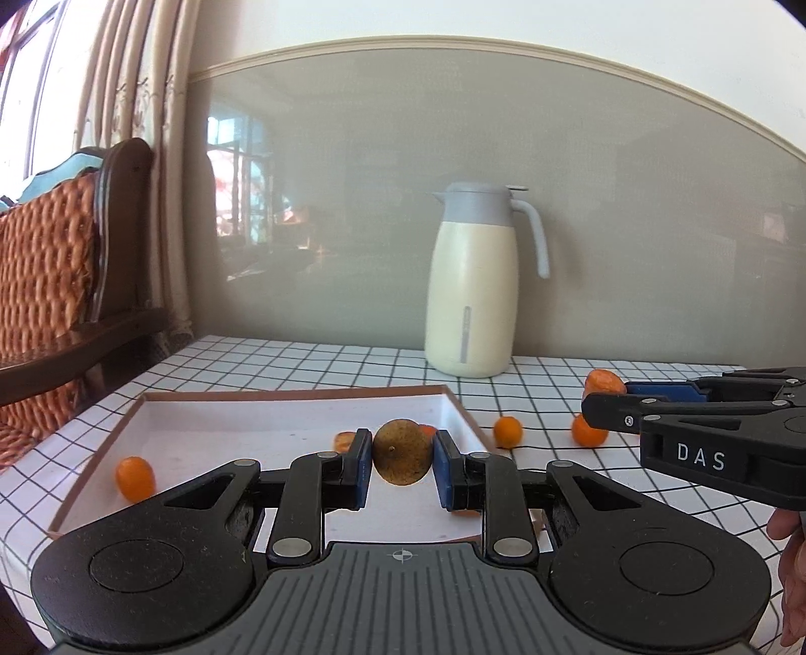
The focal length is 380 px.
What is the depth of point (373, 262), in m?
0.646
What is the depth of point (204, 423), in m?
0.355
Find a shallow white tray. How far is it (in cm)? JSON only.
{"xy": [151, 417], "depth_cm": 33.7}
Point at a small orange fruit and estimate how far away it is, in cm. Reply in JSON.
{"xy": [136, 478], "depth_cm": 23.6}
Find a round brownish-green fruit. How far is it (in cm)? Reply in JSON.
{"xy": [403, 453], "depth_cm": 13.8}
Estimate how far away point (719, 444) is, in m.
0.080
